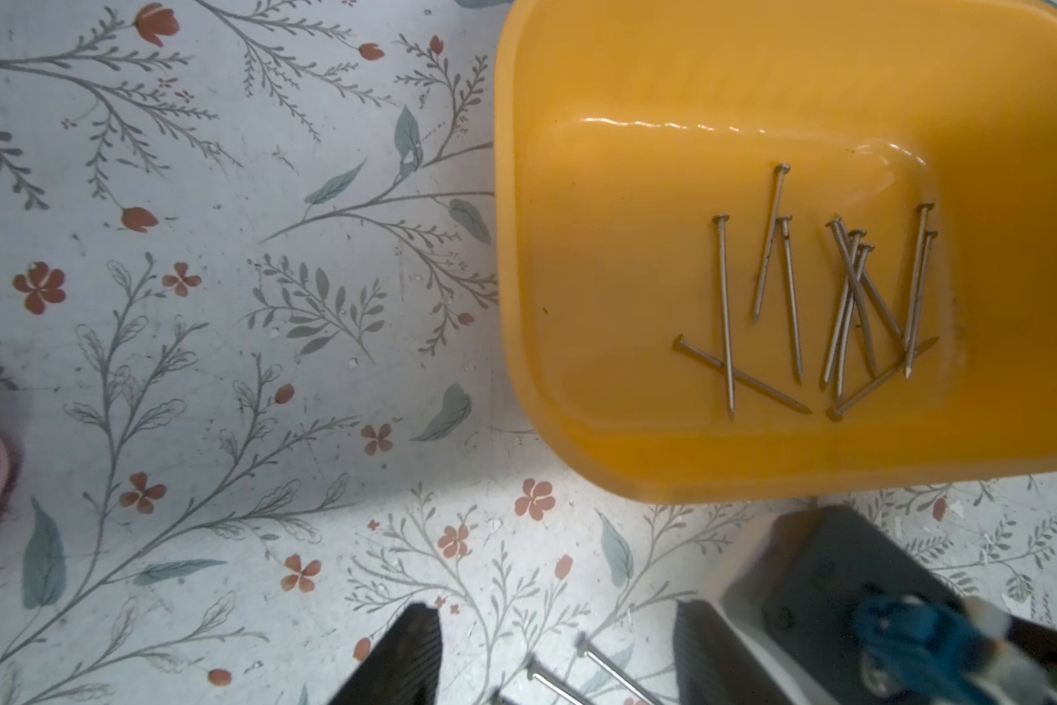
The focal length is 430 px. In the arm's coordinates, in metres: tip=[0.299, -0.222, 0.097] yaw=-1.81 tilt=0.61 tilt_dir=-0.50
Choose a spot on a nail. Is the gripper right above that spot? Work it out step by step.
Nail: at (682, 345)
Spot straight below the gripper: (515, 536)
Offset right in the image ≈ 0.072 m
Offset up in the image ≈ 0.075 m
Image right, in the arm's axes = (cos(yaw), sin(yaw)) = (cos(-1.81), sin(-1.81)) = (-0.237, -0.972)
Image up, in the arm's axes = (-sin(yaw), cos(yaw)) = (0.972, -0.237)
Move = offset right * image right + offset up * image up = 0.072 * (-0.237, -0.972) + 0.075 * (0.972, -0.237) = (0.056, -0.088) m
Goal = tip + move = (0.299, -0.222) + (0.056, -0.088) = (0.355, -0.310) m
Length of the move = sqrt(0.056^2 + (-0.088)^2) = 0.104 m
Lined up (within 0.02 m)? 0.104 >= 0.02, so no
